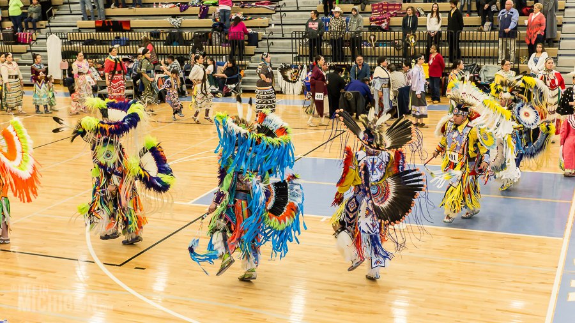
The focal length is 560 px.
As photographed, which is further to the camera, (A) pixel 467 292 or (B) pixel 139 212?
(B) pixel 139 212

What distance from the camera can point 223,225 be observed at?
4934 millimetres

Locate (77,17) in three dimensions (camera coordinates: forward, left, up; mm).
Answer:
(21688, 8127, 5579)

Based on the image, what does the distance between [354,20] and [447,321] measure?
521 inches

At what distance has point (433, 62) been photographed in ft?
45.9

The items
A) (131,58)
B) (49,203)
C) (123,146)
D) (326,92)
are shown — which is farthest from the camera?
(131,58)

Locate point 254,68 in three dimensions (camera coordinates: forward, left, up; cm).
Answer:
(1791, 105, 297)

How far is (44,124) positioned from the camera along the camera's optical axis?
1290 cm

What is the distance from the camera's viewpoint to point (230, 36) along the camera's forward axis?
699 inches

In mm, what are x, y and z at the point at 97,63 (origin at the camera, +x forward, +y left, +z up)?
(16516, 5605, 2892)

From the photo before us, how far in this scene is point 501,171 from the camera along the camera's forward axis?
7.52m

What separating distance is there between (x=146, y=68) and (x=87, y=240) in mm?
9029

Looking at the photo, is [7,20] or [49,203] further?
[7,20]

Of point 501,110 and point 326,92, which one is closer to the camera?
point 501,110

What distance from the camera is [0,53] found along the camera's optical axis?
20641 mm

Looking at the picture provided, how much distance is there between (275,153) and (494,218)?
10.8 feet

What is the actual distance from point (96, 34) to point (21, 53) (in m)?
3.33

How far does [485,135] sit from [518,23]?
35.5ft

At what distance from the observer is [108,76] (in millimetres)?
12688

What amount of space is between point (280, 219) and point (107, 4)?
758 inches

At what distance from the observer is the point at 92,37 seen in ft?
64.6

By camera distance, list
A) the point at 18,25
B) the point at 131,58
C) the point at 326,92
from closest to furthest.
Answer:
the point at 326,92 → the point at 131,58 → the point at 18,25

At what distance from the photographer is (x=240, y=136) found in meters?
4.70
